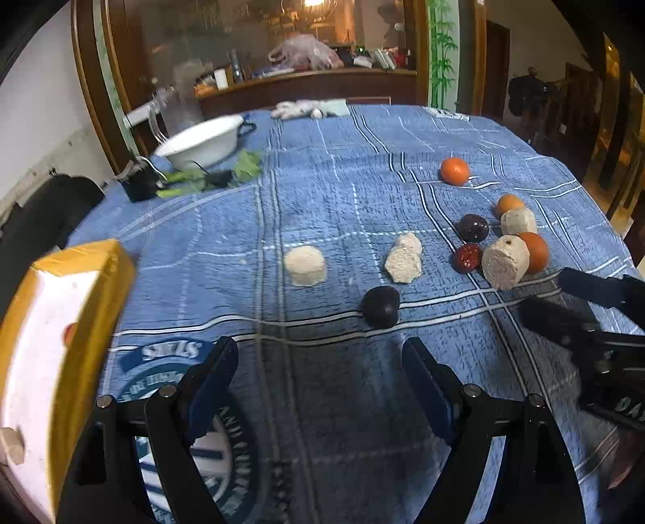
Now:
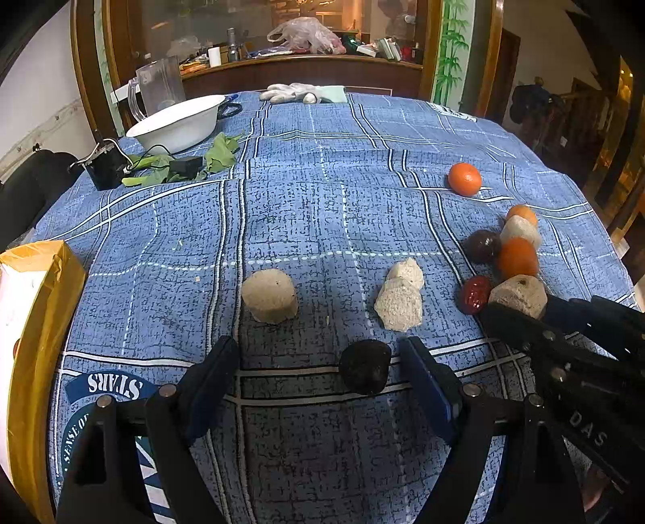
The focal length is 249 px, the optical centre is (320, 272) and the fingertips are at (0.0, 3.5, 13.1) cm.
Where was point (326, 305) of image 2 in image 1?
[348, 270]
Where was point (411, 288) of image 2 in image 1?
[411, 249]
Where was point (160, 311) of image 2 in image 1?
[214, 287]
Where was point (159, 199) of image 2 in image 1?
[202, 204]
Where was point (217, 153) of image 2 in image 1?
[244, 166]
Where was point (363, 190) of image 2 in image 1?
[370, 187]
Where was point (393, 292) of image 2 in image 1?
[397, 252]
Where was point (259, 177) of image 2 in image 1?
[284, 182]
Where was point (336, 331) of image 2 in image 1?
[357, 287]
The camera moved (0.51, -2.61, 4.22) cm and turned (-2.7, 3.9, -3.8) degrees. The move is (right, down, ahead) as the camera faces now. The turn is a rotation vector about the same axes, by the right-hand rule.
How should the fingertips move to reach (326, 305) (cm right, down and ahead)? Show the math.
Same point in image 1: (348, 270)
Lens distortion: small
Without the rotation = (348, 270) rotated by (2.7, -3.9, 3.8) degrees = (331, 260)
Parallax in y = 260 − 305 = -45 px
Pixels from centre = 260 − 272 = -12 px
Depth = (focal length × move down − pixels from centre × move ahead) / parallax = (249 × (-2.61) − (-12) × 4.22) / (-45) = (-649.89 − (-50.64)) / (-45) = -599.25 / (-45) = 13.3 cm
Right of the camera = (x − centre x) × depth / focal length = (326 − 320) × 13.3 / 249 = 0.3 cm
Down from the camera = (y − centre y) × depth / focal length = (305 − 272) × 13.3 / 249 = 1.8 cm
Offset = (right, down, depth) − fingertips = (0.3, 1.8, 13.3) − (0.0, 3.5, 13.1) = (0.3, -1.7, 0.2) cm
Would the fingertips close on that exact spot? maybe
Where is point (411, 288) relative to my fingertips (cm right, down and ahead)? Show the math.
Same point in image 1: (411, 249)
Lens distortion: small
Without the rotation = (411, 249) rotated by (2.7, -3.9, 3.8) degrees = (394, 243)
Parallax in y = 243 − 288 = -45 px
Pixels from centre = 243 − 272 = -29 px
Depth = (focal length × move down − pixels from centre × move ahead) / parallax = (249 × (-2.61) − (-29) × 4.22) / (-45) = (-649.89 − (-122.38)) / (-45) = -527.51 / (-45) = 11.7 cm
Right of the camera ≈ 4.5 cm
Down from the camera ≈ 0.8 cm
Offset = (right, down, depth) − fingertips = (4.5, 0.8, 11.7) − (0.0, 3.5, 13.1) = (4.5, -2.7, -1.4) cm
Would the fingertips close on that exact spot? no
